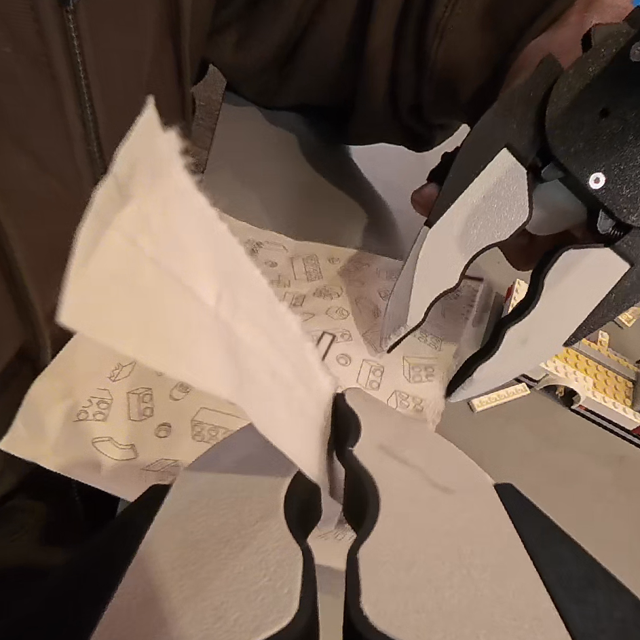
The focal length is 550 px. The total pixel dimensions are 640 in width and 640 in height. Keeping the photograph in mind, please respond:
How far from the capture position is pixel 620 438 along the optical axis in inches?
14.37

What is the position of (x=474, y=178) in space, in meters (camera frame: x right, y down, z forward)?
(0.061, -0.052, 0.231)

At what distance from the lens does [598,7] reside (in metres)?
0.285

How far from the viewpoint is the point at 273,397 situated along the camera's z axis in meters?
0.092

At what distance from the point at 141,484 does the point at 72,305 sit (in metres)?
0.173

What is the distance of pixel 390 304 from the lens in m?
0.254

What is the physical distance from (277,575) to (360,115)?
14.24 inches

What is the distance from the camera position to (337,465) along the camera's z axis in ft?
0.391

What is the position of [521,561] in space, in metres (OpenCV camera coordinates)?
(0.030, 0.036, 0.074)

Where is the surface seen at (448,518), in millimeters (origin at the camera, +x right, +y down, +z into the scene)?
(21, 32, 83)

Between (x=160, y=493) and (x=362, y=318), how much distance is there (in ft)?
0.865

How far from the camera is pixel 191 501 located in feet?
0.290

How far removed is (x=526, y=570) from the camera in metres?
0.072

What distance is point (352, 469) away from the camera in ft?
0.321

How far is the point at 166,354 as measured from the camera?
0.072 m
